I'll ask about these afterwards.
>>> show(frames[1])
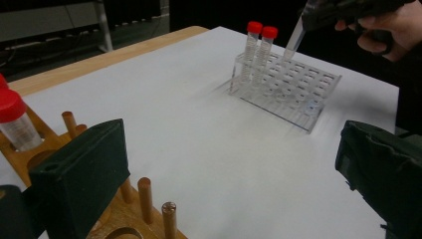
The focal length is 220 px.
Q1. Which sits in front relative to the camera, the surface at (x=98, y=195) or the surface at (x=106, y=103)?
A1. surface at (x=98, y=195)

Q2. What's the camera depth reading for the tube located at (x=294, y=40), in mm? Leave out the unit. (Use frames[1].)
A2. 316

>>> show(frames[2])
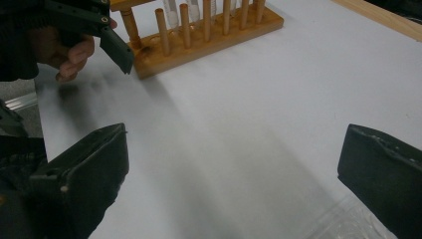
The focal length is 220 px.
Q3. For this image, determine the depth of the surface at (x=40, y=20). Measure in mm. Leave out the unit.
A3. 176

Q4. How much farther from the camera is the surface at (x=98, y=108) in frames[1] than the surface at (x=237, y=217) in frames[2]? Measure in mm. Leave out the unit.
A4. 159

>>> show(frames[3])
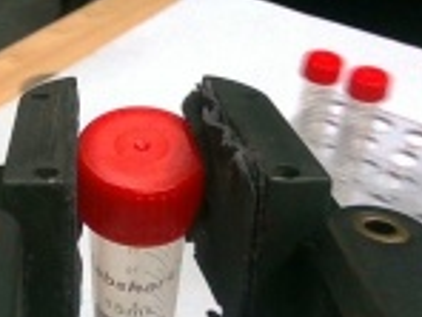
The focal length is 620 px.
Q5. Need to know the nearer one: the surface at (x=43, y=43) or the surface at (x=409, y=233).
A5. surface at (x=409, y=233)

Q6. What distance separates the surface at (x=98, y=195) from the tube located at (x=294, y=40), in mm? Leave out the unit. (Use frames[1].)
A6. 325

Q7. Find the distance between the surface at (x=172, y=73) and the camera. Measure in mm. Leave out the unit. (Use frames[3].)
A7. 566

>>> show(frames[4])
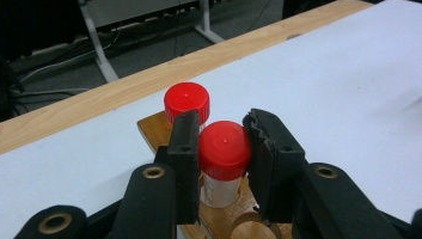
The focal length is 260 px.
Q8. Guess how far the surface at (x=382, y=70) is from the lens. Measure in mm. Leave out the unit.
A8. 364

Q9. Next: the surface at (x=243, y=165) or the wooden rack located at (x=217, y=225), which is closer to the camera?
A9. surface at (x=243, y=165)

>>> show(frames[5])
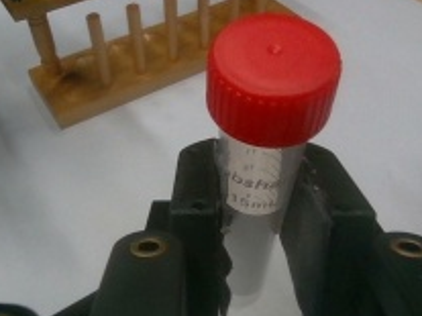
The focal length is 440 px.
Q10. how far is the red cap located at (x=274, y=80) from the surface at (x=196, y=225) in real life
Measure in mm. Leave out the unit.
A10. 31

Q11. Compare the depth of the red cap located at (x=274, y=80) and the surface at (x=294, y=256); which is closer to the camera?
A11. red cap located at (x=274, y=80)

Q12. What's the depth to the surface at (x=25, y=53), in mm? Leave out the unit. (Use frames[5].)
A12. 401

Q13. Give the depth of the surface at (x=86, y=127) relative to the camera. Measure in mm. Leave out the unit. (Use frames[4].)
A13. 301

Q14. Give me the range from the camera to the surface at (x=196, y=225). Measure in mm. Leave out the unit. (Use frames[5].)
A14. 74

